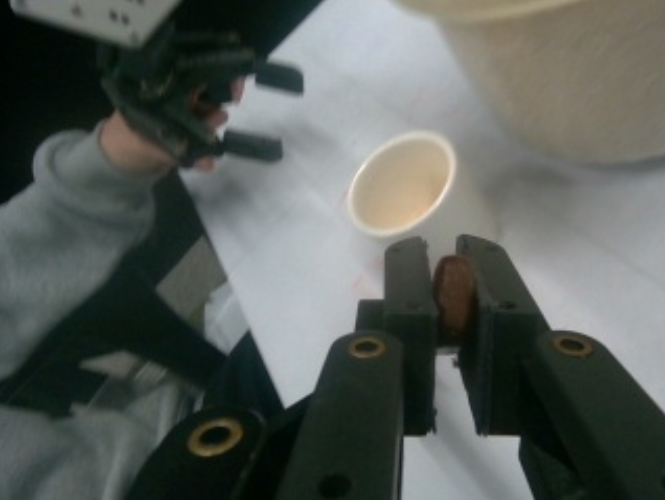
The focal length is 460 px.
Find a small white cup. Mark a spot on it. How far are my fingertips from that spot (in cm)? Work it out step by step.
Where the fingertips would meet: at (436, 274), depth ≈ 11.2 cm
Small white cup: at (415, 197), depth ≈ 27.9 cm
Forward = object depth - fingertip depth = 27.9 - 11.2 = 16.7 cm
Right of the fingertips ≈ 0.0 cm
Down from the fingertips ≈ -3.7 cm
Distance = √(forward² + right² + down²) = √(16.7² + 0.0² + (-3.7)²) = 17.1 cm
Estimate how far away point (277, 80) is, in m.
0.359
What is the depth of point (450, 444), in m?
0.228
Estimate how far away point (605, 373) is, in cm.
6.5
